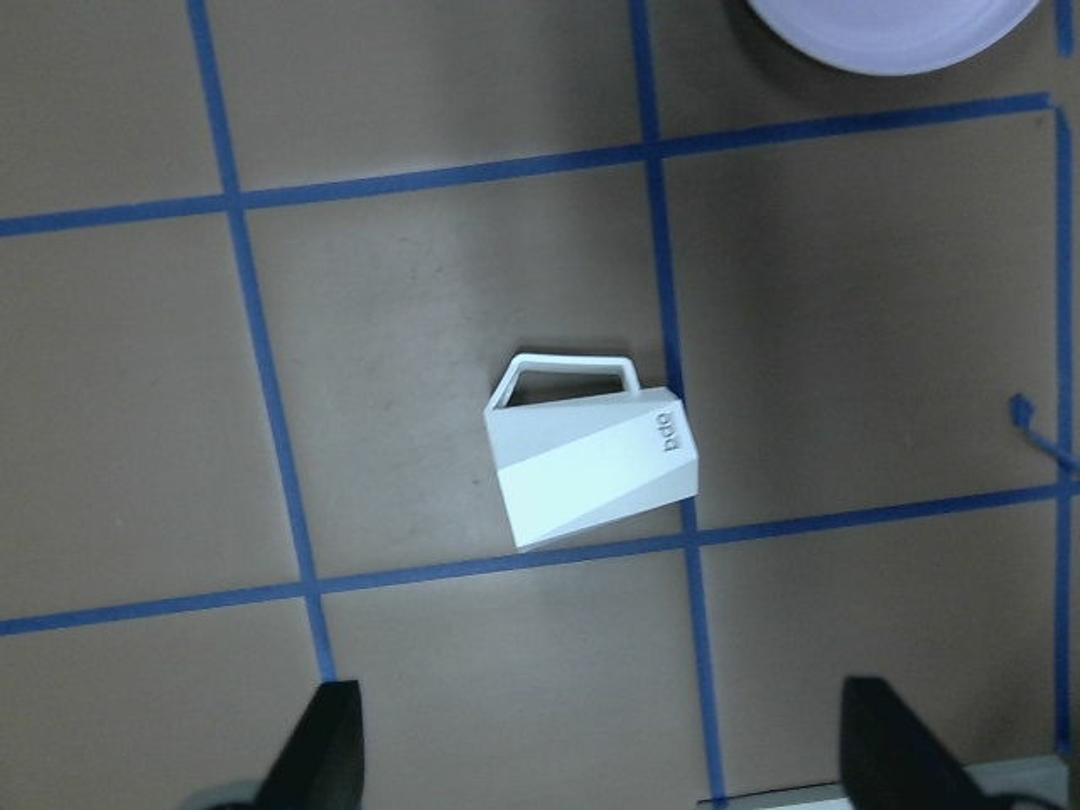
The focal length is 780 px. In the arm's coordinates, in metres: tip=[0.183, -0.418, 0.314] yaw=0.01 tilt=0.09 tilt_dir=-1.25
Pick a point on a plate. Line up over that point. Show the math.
Plate: at (880, 37)
Spot straight below the gripper: (553, 421)
Error right in the image ≈ 0.182 m
Error up in the image ≈ 0.203 m
Image right, in the arm's axes = (cos(yaw), sin(yaw)) = (cos(0.01), sin(0.01)) = (1.000, 0.010)
Image up, in the arm's axes = (-sin(yaw), cos(yaw)) = (-0.010, 1.000)
Move = error right × image right + error up × image up = 0.182 × (1.000, 0.010) + 0.203 × (-0.010, 1.000) = (0.180, 0.205) m
Goal = tip + move = (0.183, -0.418) + (0.180, 0.205) = (0.363, -0.213) m
Distance to move = √(0.180² + 0.205²) = 0.273 m
Lined up already (within 0.02 m)? 0.273 ≥ 0.02, so no
